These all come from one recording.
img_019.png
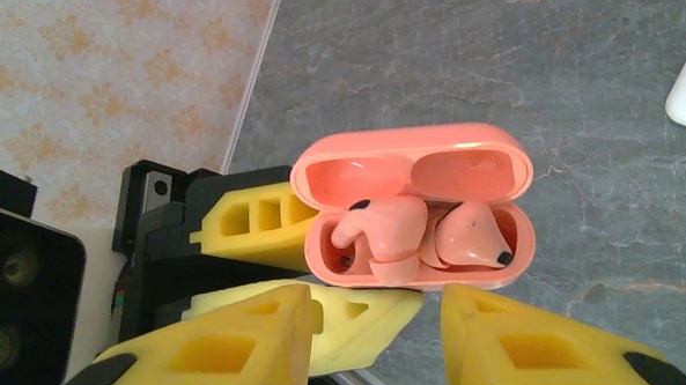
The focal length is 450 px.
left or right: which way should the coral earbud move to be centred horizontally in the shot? left
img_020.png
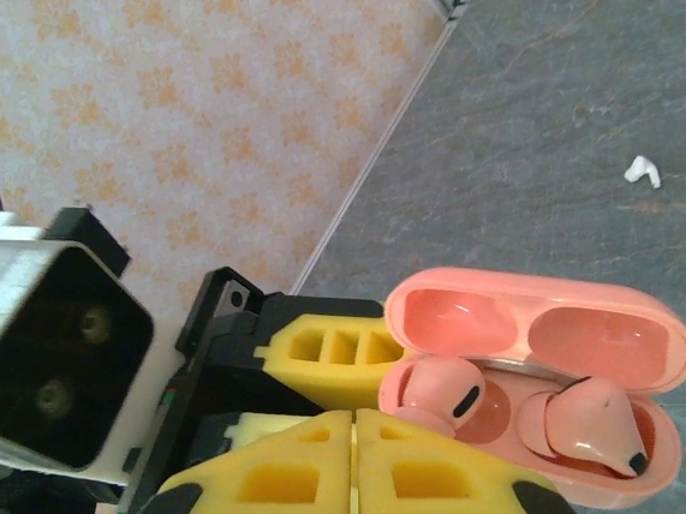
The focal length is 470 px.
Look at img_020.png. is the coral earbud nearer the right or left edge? right
